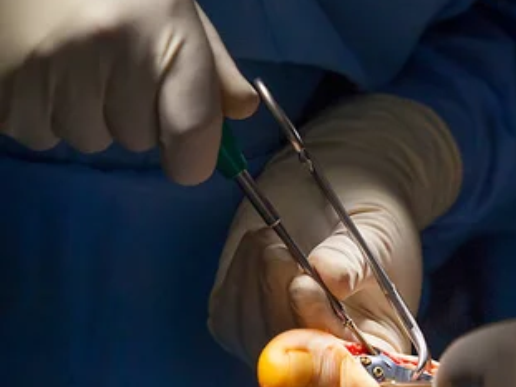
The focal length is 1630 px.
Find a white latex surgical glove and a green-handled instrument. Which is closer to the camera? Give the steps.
White latex surgical glove: pixel (375, 195), depth ≈ 81.0 cm
Green-handled instrument: pixel (272, 221), depth ≈ 71.4 cm
Compare the depths: 71.4 < 81.0
Closer to the camera: green-handled instrument
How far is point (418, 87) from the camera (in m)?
0.886
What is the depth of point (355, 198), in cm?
80.7
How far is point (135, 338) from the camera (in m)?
0.840
